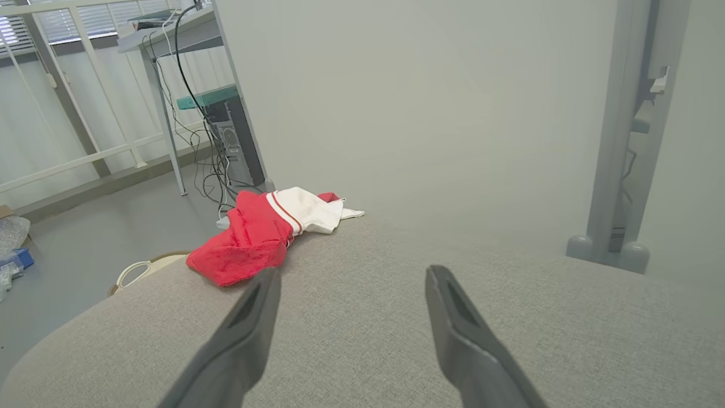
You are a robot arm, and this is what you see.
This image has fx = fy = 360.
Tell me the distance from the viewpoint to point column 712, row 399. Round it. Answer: 8 in.
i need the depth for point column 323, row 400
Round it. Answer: 10 in.
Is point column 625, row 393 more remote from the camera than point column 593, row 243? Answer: No.
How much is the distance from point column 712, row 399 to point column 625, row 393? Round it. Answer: 2 in.
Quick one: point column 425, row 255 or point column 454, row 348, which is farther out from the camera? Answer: Point column 425, row 255.
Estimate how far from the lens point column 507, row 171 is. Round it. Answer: 26 in.
